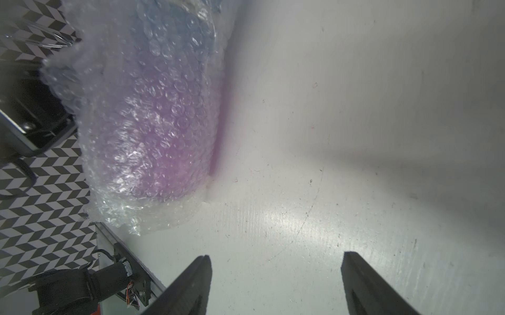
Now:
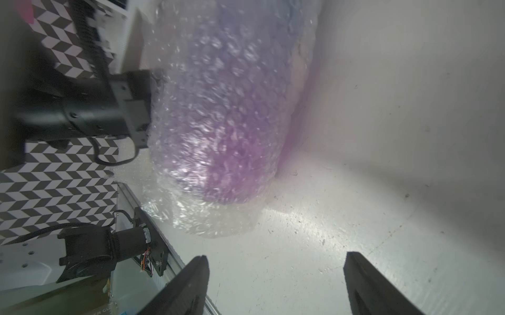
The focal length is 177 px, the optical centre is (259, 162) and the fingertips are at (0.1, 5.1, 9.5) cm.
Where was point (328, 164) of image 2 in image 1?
[257, 167]
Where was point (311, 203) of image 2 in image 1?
[251, 203]
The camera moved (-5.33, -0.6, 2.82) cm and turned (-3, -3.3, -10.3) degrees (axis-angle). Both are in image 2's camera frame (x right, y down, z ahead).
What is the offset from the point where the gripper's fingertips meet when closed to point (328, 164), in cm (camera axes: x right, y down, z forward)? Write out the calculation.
Match in image 1: (257, 167)
Lens distortion: small
Corrected for the turn = (257, 167) rotated by (3, 3.3, 10.3) degrees = (267, 158)
Disparity in x = 267 - 328 = -61 px
Pixels from centre = 267 - 259 = 8 px
Depth = (focal length * move right - pixels from centre * move ahead) / disparity = (177 * (-5.33) - 8 * 2.82) / (-61) = (-943.41 - 22.56) / (-61) = -965.97 / (-61) = 15.8 cm
Right of the camera = (x - centre x) * depth / focal length = (328 - 259) * 15.8 / 177 = 6.2 cm
Down from the camera = (y - centre y) * depth / focal length = (164 - 162) * 15.8 / 177 = 0.2 cm
Offset = (right, down, depth) - fingertips = (6.2, 0.2, 15.8) - (0.1, 5.1, 9.5) = (6.1, -4.9, 6.3) cm
Would closing now pinch that exact spot? no
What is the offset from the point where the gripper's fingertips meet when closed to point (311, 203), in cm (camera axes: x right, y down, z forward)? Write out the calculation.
Match in image 1: (251, 203)
Lens distortion: small
Corrected for the turn = (251, 203) rotated by (3, 3.3, 10.3) degrees = (255, 192)
Disparity in x = 255 - 311 = -56 px
Pixels from centre = 255 - 259 = -4 px
Depth = (focal length * move right - pixels from centre * move ahead) / disparity = (177 * (-5.33) - (-4) * 2.82) / (-56) = (-943.41 - (-11.28)) / (-56) = -932.13 / (-56) = 16.6 cm
Right of the camera: about 4.8 cm
Down from the camera: about 3.6 cm
Offset = (right, down, depth) - fingertips = (4.8, 3.6, 16.6) - (0.1, 5.1, 9.5) = (4.7, -1.5, 7.1) cm
Would closing now pinch that exact spot? no
